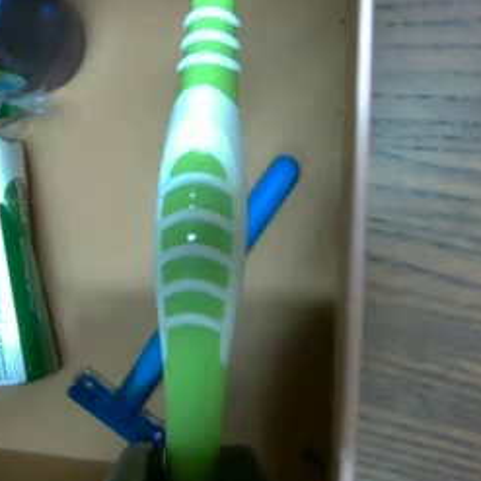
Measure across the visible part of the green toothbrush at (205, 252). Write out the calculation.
Real size ≈ 1.2 cm
Edges: (156, 252), (241, 253)
Size in pixels = sqrt((241 - 156)^2 + (253 - 252)^2) = 85 px
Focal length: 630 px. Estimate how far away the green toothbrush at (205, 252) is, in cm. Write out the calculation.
Depth = focal length * real size / size in pixels = 630 * 1.2 / 85 = 8.9 cm
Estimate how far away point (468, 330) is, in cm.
21.0
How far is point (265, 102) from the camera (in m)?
0.223
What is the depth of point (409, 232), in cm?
21.4
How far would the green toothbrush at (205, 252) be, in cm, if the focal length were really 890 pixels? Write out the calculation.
Depth = focal length * real size / size in pixels = 890 * 1.2 / 85 = 12.6 cm
